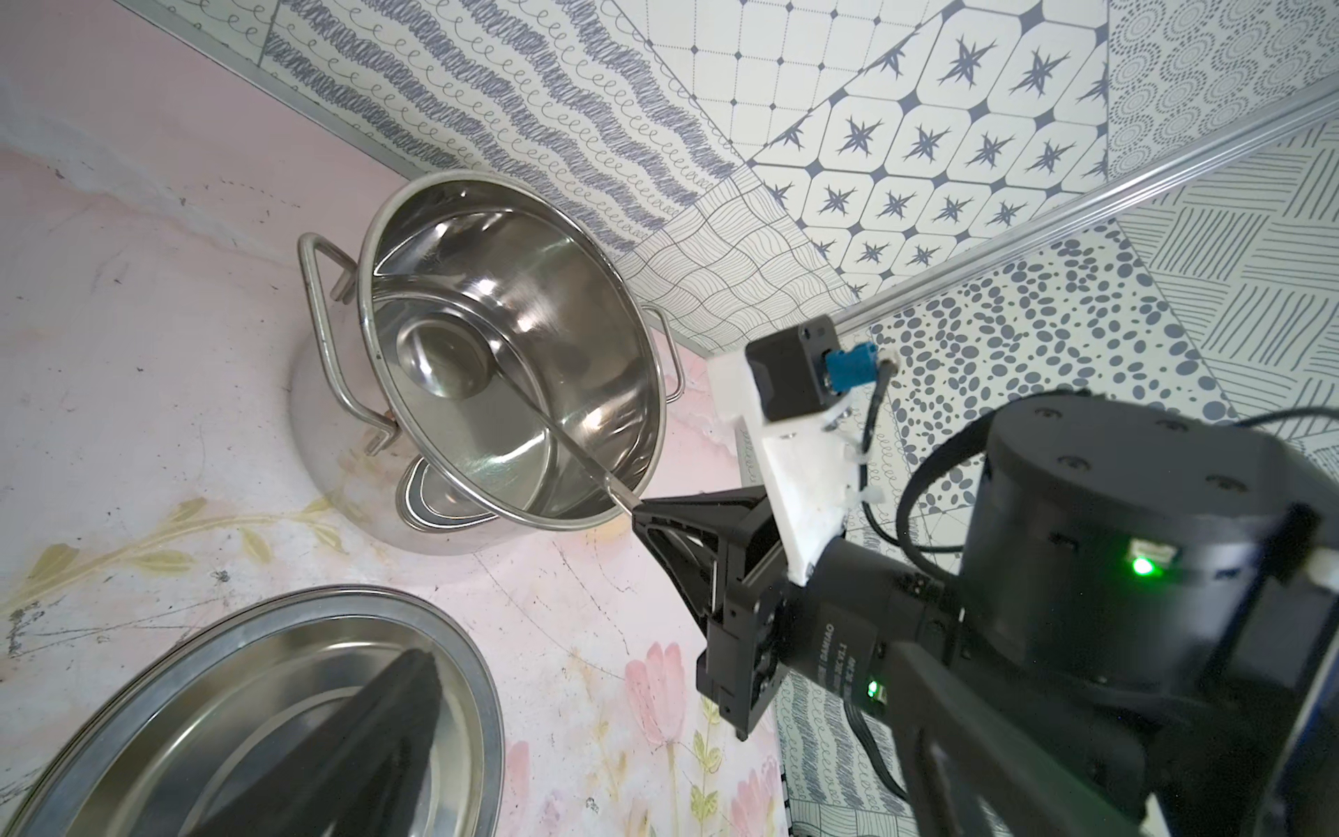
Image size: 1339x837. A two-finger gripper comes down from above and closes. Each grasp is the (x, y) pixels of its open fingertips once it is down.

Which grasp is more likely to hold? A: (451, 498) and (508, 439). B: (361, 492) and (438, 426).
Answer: B

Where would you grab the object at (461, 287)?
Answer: [[275, 432], [414, 395]]

